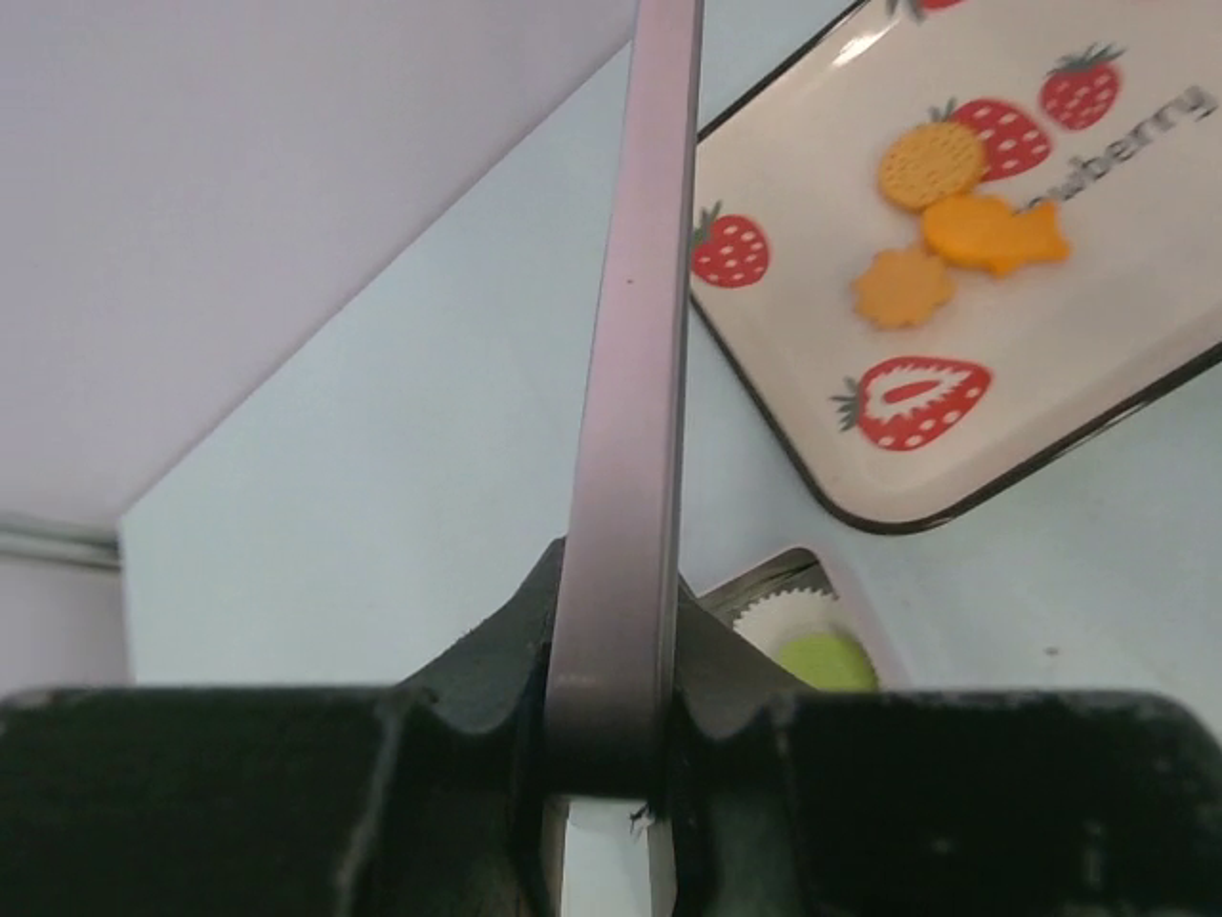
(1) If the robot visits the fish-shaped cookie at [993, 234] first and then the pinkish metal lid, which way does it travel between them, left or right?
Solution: left
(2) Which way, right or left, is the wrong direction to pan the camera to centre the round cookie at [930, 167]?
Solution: left
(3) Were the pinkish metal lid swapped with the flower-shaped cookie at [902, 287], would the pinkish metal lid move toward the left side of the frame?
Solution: no
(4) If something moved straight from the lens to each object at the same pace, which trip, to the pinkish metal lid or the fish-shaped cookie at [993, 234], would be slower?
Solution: the fish-shaped cookie
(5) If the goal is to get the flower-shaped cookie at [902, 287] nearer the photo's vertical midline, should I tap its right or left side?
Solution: right
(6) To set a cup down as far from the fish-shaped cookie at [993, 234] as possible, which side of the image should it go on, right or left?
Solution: left
